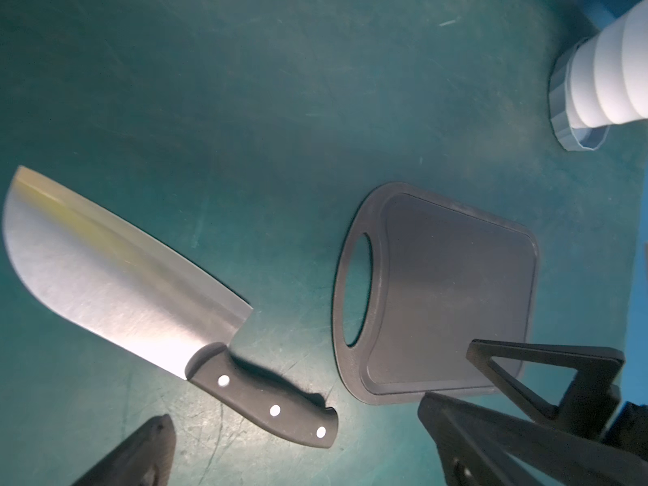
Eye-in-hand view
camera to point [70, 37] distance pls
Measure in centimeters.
around 15.1 cm
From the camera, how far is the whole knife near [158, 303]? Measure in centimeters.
around 17.3 cm
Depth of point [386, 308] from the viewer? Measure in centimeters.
around 26.5 cm
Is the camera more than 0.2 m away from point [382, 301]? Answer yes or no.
yes
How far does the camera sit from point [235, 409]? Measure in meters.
around 0.188 m
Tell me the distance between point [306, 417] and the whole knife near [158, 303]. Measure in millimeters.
around 139 mm
